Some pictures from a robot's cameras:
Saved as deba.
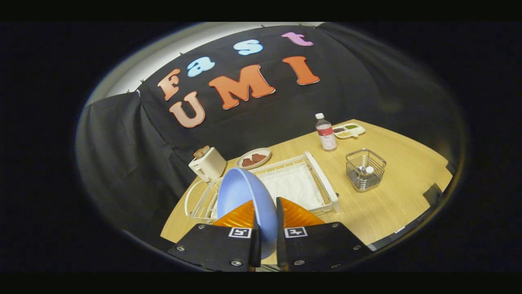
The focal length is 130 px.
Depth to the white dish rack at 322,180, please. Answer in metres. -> around 0.235m
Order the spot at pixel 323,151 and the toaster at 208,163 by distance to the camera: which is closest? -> the spot at pixel 323,151
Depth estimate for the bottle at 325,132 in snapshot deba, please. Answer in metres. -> around 0.455m
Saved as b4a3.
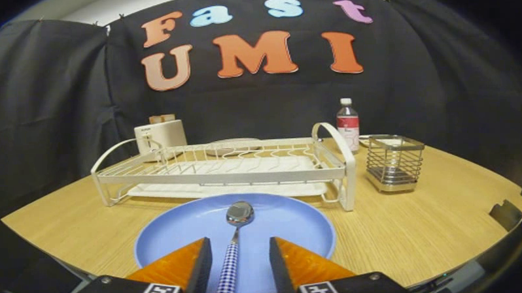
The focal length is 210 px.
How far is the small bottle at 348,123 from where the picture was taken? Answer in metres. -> around 0.541m
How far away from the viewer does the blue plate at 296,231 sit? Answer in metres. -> around 0.218m
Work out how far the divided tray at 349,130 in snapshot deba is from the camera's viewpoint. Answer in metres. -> around 0.542m
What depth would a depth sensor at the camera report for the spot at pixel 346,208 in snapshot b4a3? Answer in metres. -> around 0.258m
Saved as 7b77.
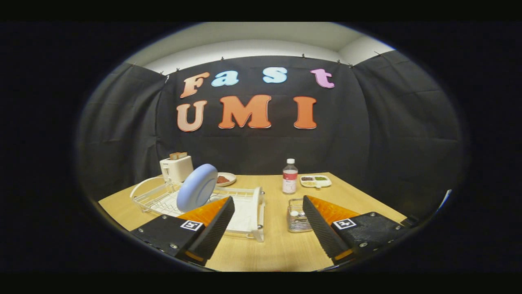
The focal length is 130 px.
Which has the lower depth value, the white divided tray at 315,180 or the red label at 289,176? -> the red label
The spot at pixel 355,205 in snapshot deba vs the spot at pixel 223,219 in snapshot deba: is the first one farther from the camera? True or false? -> true
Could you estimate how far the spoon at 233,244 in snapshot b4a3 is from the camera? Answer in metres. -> around 0.197m
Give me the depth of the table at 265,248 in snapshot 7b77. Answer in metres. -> around 0.221m
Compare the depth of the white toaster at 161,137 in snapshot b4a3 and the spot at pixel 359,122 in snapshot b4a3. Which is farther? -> the spot at pixel 359,122 in snapshot b4a3
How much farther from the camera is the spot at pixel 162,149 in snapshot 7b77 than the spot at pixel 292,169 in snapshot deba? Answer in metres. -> 0.390m
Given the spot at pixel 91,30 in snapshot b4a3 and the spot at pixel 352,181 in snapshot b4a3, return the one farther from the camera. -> the spot at pixel 91,30 in snapshot b4a3
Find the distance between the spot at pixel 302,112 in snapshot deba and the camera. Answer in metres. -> around 0.734m
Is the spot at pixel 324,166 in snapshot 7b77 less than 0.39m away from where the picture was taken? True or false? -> false
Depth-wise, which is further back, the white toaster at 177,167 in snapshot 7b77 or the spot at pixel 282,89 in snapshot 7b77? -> the spot at pixel 282,89 in snapshot 7b77
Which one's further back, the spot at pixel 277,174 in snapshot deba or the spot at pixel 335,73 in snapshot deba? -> the spot at pixel 335,73 in snapshot deba
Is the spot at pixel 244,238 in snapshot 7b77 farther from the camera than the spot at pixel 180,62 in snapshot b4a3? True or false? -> false
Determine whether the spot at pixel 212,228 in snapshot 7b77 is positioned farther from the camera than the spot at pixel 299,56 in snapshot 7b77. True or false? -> false
